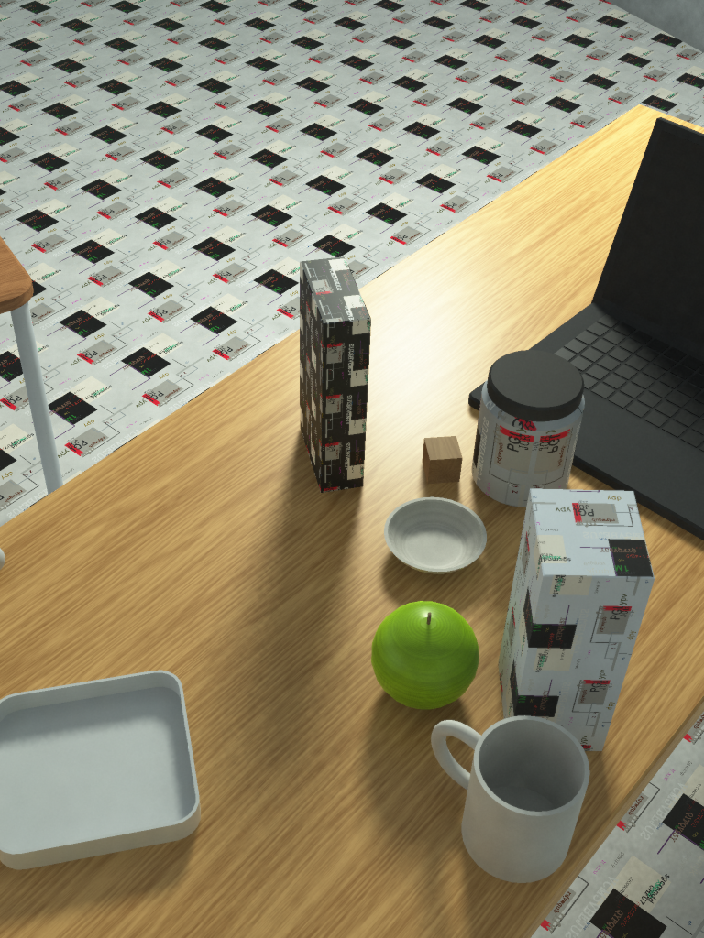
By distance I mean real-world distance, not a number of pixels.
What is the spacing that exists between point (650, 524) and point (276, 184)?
204.5 cm

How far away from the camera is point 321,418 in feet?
3.128

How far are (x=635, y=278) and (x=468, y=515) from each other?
1.141 feet

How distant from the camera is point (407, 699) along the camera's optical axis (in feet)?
2.692

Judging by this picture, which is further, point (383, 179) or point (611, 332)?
point (383, 179)

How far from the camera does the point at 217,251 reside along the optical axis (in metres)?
2.639

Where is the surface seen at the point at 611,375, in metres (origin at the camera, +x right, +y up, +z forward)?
(0.243, 0.088, 1.116)

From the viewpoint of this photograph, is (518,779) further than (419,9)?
No

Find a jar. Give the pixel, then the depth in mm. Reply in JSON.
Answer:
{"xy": [527, 426], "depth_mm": 937}

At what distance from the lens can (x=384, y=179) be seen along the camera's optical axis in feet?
9.465

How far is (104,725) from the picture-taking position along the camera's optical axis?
83.1 cm

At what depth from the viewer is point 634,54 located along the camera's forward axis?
11.293ft

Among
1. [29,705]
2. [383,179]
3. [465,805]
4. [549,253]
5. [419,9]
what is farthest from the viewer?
[419,9]

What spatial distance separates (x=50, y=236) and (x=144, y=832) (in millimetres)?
2119

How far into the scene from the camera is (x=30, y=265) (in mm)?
2580

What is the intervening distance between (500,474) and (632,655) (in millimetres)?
183

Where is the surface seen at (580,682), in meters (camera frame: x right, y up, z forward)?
(0.149, -0.139, 0.776)

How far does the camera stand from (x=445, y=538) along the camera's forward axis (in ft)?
3.181

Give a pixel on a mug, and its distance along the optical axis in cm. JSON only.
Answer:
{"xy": [524, 780], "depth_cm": 79.8}
